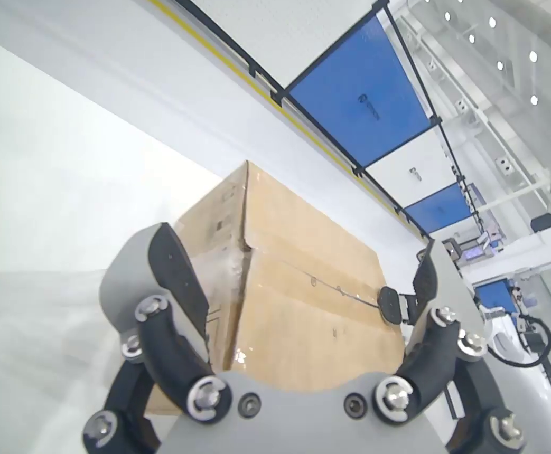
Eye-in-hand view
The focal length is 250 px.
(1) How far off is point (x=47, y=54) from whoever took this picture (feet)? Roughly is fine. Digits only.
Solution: 3
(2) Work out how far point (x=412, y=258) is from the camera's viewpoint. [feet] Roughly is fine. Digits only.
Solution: 12
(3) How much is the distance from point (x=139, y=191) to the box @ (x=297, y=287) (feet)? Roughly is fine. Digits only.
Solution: 1
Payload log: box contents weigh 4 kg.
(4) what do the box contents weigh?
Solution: The log puts the box contents at 4 kg.
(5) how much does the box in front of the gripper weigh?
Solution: can't tell from the photo
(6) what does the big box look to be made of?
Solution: brown cardboard
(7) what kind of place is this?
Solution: It looks like a bright indoor lab or workshop with blue and white partition panels.
